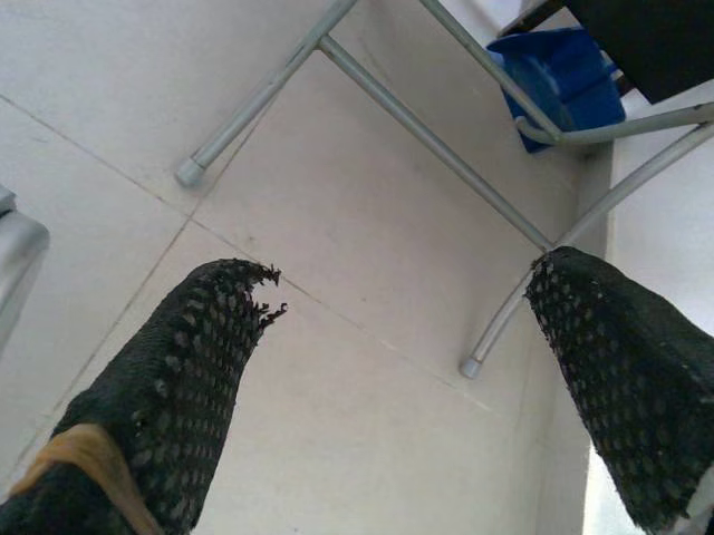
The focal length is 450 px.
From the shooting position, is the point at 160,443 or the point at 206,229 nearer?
the point at 160,443

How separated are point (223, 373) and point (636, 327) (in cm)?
6.8

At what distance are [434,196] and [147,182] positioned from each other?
50.8 centimetres

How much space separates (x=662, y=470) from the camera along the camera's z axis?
0.064 metres

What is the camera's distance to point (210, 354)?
7.4 cm

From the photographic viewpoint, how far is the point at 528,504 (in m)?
0.831

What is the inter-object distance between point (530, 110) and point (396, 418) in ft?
1.886

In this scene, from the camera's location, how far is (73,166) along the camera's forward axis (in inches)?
21.04

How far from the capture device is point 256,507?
20.92 inches

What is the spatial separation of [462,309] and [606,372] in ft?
2.569

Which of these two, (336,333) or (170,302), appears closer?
(170,302)

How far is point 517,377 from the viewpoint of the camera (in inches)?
35.11

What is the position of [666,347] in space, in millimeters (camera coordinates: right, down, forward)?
(43, 12, 64)

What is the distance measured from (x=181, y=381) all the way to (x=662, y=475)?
70 millimetres

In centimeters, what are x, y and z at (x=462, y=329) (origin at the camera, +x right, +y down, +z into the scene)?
(18.3, 12.0, 82.9)

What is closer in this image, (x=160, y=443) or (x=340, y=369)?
(x=160, y=443)

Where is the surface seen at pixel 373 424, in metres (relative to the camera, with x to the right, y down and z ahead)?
(0.015, 0.235, 0.662)

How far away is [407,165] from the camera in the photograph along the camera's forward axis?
0.848m

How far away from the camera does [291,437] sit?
0.579m

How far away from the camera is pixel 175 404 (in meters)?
0.064

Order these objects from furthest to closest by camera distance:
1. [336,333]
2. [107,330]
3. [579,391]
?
1. [336,333]
2. [107,330]
3. [579,391]

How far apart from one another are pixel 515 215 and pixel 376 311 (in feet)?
0.917

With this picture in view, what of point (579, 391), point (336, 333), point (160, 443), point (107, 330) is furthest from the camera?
point (336, 333)
